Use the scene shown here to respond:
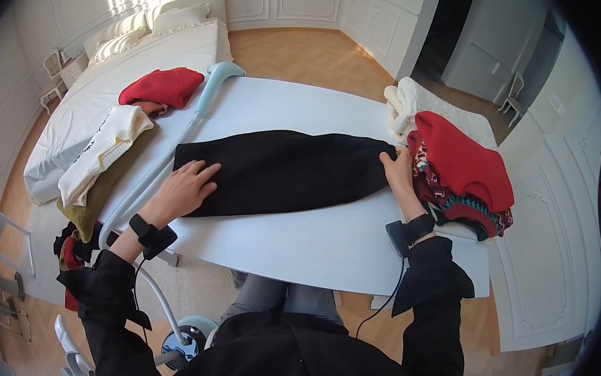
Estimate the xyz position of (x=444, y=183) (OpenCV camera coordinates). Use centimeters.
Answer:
(29.8, -1.5, 38.0)

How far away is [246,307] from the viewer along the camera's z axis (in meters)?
0.52

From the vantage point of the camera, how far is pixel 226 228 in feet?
1.28

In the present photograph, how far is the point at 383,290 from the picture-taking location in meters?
0.36

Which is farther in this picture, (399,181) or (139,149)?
(139,149)

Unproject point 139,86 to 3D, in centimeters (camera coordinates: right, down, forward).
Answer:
(-51.2, -34.3, 51.4)

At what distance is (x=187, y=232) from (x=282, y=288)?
357 mm

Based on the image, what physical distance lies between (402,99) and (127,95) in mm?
854

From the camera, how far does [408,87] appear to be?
505 mm

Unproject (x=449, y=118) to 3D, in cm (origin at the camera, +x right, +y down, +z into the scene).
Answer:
(43.4, -20.7, 50.3)

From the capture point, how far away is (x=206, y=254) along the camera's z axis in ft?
1.20

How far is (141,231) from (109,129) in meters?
0.39

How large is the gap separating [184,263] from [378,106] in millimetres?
1178

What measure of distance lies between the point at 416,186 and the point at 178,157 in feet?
1.72

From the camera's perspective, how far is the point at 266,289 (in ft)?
1.85

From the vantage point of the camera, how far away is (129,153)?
42.3 cm

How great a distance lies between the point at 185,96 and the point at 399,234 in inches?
26.33

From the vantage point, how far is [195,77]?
602 millimetres

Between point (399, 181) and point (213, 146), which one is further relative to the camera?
point (213, 146)

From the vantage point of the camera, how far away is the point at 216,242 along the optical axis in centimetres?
37.7
